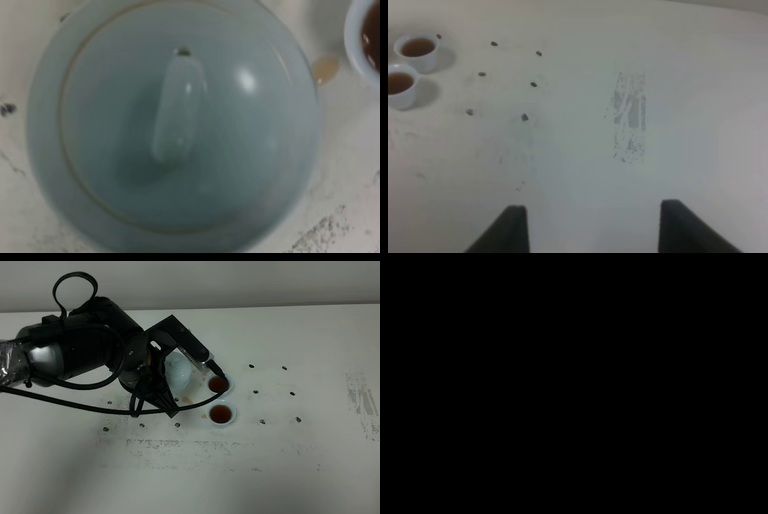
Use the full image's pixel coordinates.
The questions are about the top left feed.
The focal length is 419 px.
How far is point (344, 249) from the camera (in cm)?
22.3
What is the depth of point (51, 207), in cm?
25.6
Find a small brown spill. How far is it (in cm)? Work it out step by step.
Position in the image: (325, 67)
Edge pixels: (324, 56), (328, 80)
Size in the image = √((328 - 324)² + (80 - 56)²) = 24 px
Actual size ≈ 1.3 cm
Depth = focal length · actual size / size in the image = 419 · 1.3 / 24 = 22.7 cm
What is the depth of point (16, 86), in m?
0.264
